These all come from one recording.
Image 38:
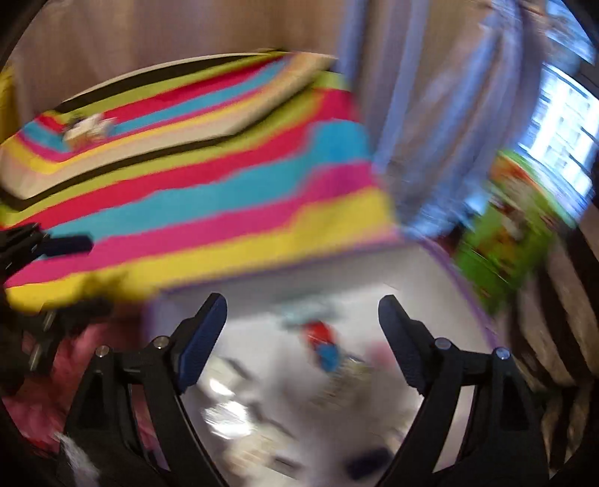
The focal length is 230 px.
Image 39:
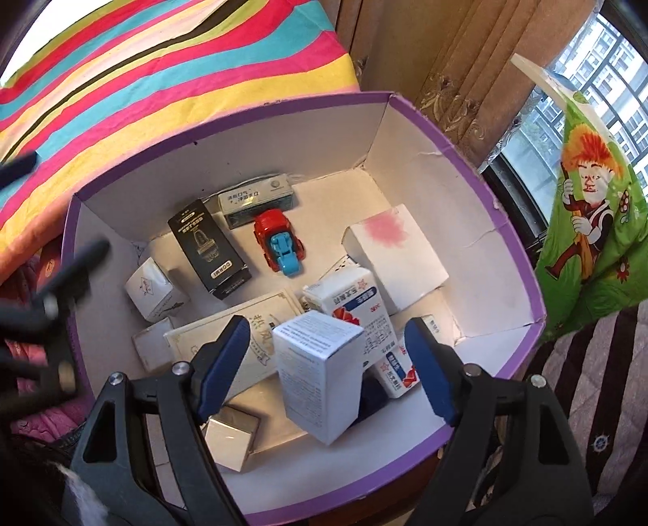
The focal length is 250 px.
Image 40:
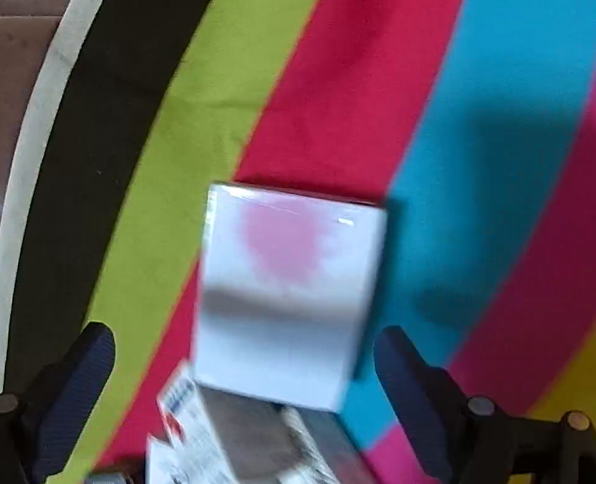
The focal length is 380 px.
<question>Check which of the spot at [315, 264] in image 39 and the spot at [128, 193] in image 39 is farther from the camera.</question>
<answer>the spot at [315, 264] in image 39</answer>
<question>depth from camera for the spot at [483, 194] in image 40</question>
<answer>roughly 4.8 inches</answer>
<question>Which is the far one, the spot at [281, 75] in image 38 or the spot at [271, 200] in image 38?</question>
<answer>the spot at [281, 75] in image 38</answer>
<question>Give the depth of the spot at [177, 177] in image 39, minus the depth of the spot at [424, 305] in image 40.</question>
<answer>1.3 inches</answer>
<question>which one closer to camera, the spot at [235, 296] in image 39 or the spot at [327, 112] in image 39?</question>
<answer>the spot at [327, 112] in image 39</answer>
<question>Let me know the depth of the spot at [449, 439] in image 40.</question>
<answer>roughly 2.7 inches</answer>
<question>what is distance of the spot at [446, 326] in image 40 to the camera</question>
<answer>roughly 5.0 inches</answer>
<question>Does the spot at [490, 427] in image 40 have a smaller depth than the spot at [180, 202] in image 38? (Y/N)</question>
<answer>Y</answer>
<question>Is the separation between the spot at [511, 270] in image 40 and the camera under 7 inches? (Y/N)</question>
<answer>Y</answer>
